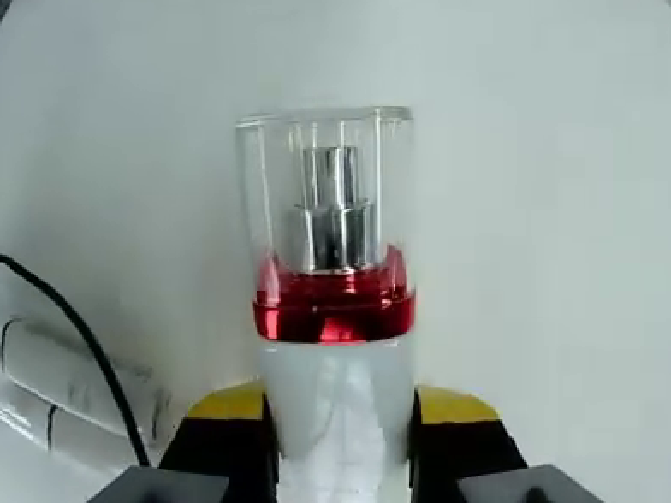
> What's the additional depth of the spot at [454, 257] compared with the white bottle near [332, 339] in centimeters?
Something like 9.3 centimeters.
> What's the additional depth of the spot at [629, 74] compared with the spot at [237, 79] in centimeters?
Something like 5.0 centimeters.
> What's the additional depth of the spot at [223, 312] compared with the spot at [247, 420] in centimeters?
Something like 6.8 centimeters.
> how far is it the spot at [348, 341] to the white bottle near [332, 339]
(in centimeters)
About 0.3 centimeters, straight-line.
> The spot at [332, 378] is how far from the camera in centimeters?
The depth is 8.1 centimeters.
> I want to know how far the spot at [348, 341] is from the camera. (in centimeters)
It's about 7.8 centimeters away.
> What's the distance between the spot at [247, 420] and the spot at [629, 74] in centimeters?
I get 35.8 centimeters.
